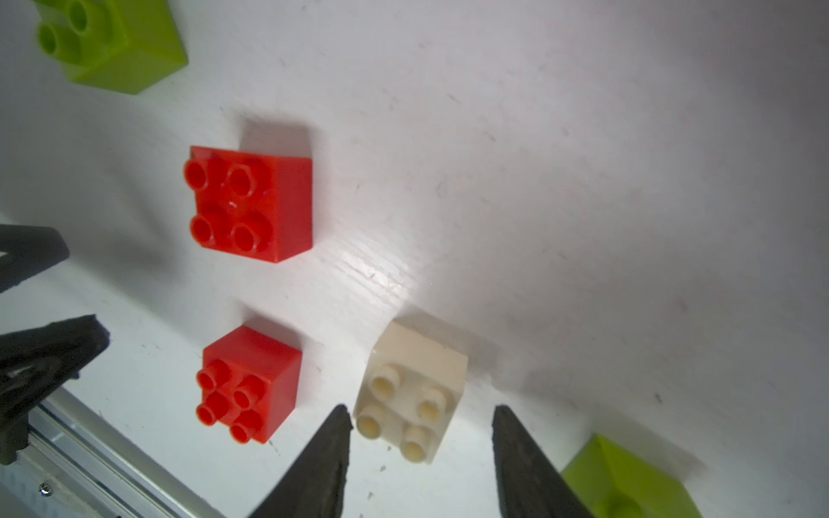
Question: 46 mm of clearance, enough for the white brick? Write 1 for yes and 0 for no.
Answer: 1

